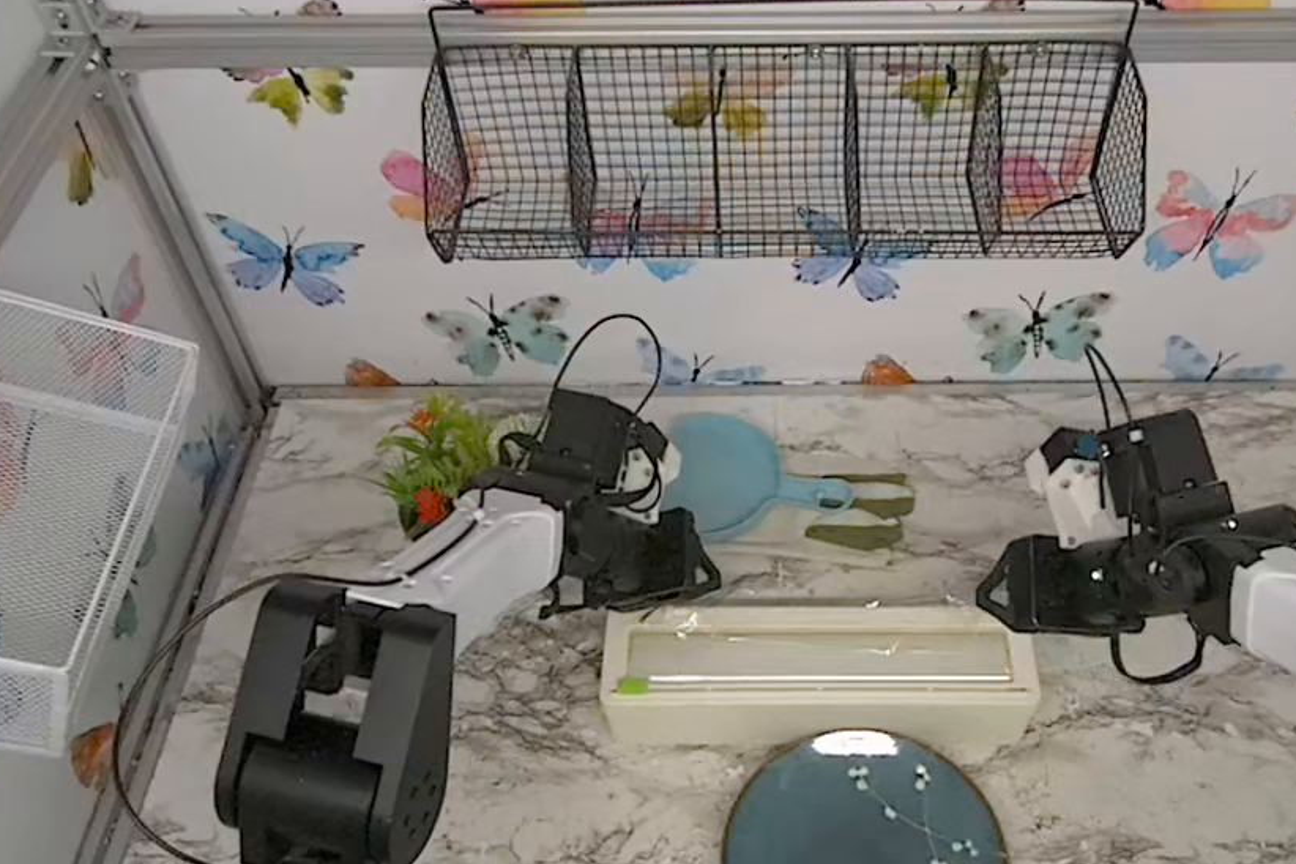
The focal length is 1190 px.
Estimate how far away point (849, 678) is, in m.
0.936
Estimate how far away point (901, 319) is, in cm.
120.8
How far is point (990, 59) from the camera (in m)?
0.941
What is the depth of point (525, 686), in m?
1.012
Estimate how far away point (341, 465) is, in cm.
116.9
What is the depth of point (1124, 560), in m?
0.769
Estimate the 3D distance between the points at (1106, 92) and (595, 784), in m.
0.698
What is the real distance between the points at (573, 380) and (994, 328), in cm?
44.6
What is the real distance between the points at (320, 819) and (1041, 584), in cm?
48.6
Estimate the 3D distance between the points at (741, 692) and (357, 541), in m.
0.421
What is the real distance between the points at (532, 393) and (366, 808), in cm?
74.6
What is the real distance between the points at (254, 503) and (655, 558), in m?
0.485
